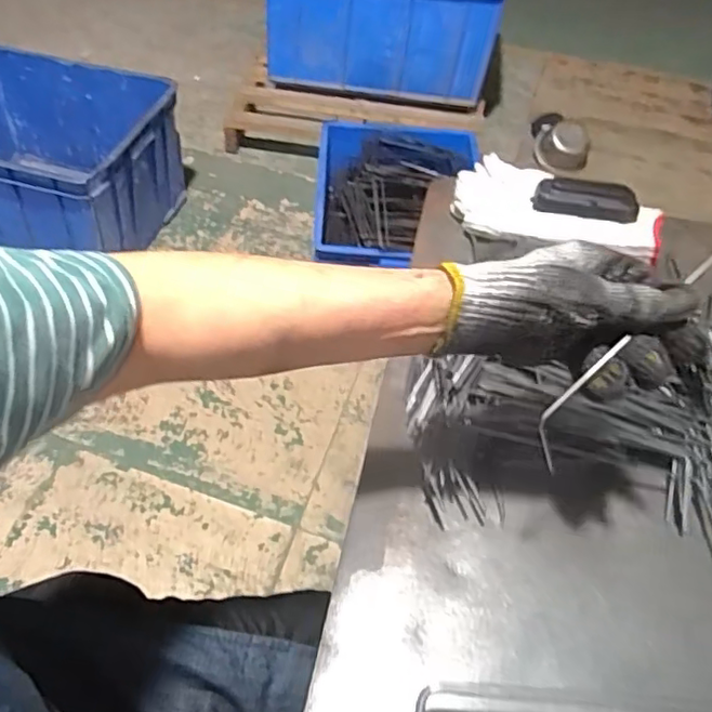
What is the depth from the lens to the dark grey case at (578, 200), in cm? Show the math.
Edges: (534, 192), (640, 207)
True size parallel to the image plane ~ 11.5 cm
Size in pixels = sqrt((640 - 534)**2 + (207 - 192)**2) = 107 px
Focal length ~ 650 px
Depth = focal length * true size / size in pixels = 650 * 11.5 / 107 = 69.9 cm
